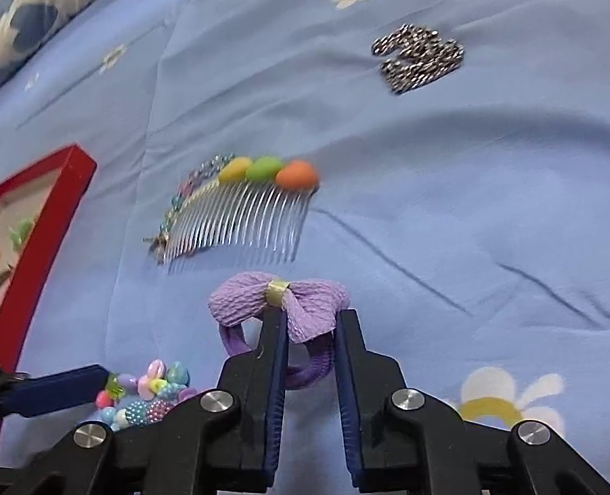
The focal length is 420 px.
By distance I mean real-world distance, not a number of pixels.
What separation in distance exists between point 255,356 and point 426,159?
0.116 meters

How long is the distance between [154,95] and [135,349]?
0.229m

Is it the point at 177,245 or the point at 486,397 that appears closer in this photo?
the point at 486,397

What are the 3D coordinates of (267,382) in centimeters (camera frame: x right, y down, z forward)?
(-0.8, 3.0, 8.8)

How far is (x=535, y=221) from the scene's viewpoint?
0.439 feet

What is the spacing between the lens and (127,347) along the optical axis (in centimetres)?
19.7

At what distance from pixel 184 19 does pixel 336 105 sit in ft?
0.890

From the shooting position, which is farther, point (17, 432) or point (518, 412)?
point (17, 432)

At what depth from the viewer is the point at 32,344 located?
0.239m

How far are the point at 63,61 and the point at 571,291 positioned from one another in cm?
74.4

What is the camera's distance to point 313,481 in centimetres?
12.4

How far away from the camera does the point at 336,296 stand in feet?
0.436

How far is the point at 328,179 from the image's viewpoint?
0.193 meters

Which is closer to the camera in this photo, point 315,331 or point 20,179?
point 315,331

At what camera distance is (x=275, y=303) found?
5.09 inches

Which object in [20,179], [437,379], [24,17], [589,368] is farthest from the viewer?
[24,17]

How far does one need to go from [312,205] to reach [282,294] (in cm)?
7.0

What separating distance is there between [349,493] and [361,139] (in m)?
0.153

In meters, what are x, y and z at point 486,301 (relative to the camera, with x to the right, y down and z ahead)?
(0.060, 0.019, 0.129)

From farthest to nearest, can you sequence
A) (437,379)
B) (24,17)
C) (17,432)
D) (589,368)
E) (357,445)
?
(24,17)
(17,432)
(437,379)
(589,368)
(357,445)

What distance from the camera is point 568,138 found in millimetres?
140

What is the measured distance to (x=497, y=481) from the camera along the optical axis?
0.065 m

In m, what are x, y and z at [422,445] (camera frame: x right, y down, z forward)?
(0.021, 0.036, 0.068)
